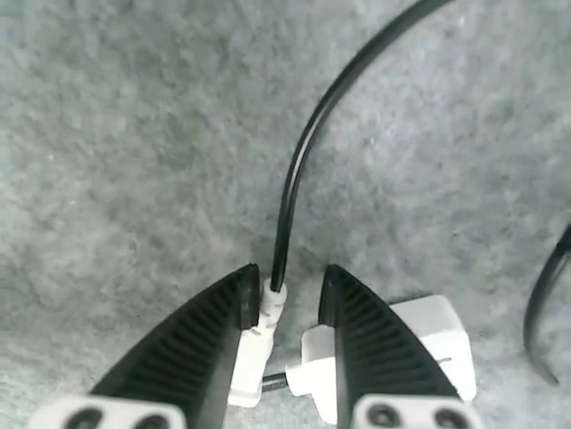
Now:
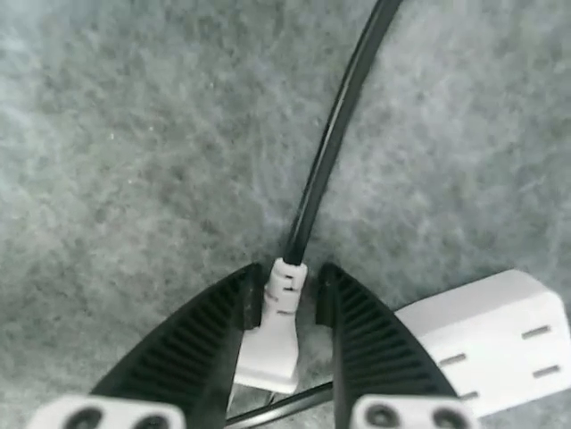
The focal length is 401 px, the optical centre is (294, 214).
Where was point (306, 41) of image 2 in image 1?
[252, 80]
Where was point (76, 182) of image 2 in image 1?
[18, 196]
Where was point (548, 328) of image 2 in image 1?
[451, 359]
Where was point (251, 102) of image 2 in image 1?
[195, 134]
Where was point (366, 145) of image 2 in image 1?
[310, 182]
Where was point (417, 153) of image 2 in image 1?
[359, 193]
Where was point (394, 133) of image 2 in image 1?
[338, 173]
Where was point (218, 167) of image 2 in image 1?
[163, 192]
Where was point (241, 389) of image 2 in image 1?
hidden
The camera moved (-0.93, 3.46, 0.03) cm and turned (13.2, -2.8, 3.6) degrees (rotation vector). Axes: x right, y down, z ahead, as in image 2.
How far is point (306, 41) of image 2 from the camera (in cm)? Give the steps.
Same point in image 1: (252, 80)
Lens distortion: small
Corrected for the turn = (252, 80) rotated by (-13.2, 2.8, -3.6) degrees = (268, 179)
Shift in y = 179 - 41 = 138 px
Pixels from centre = 179 - 214 = -35 px
Depth = (focal length * move down - pixels from centre * move ahead) / shift = (401 * 3.46 - (-35) * 0.03) / 138 = (1387.46 - (-1.05)) / 138 = 1388.51 / 138 = 10.1 cm
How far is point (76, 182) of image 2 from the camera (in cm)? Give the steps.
Same point in image 1: (18, 196)
Lens distortion: small
Corrected for the turn = (18, 196) rotated by (-13.2, 2.8, -3.6) degrees = (43, 305)
Shift in y = 305 - 182 = 123 px
Pixels from centre = 305 - 214 = 91 px
Depth = (focal length * move down - pixels from centre * move ahead) / shift = (401 * 3.46 - 91 * 0.03) / 123 = (1387.46 - 2.73) / 123 = 1384.73 / 123 = 11.3 cm
